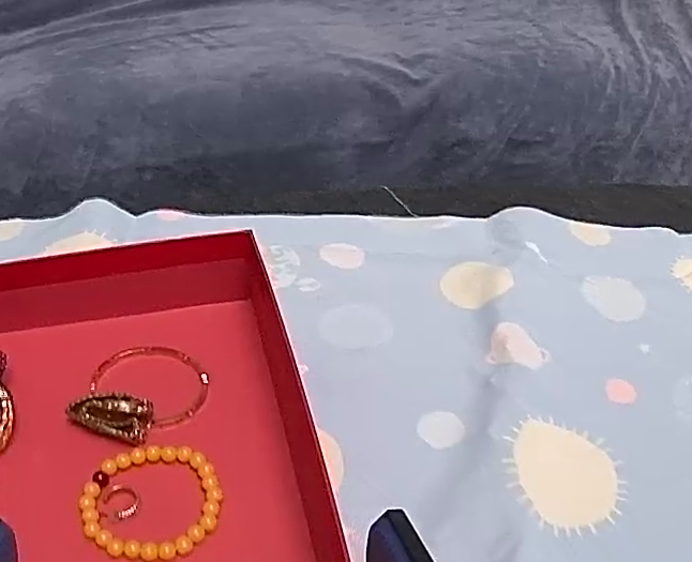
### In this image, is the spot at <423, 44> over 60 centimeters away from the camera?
yes

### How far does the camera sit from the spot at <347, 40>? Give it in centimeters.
96.3 centimeters

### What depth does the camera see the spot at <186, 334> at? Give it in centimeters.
35.8 centimeters

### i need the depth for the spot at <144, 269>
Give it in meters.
0.355 meters

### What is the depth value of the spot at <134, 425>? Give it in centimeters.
29.4 centimeters

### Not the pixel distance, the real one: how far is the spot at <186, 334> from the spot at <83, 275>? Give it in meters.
0.067 meters

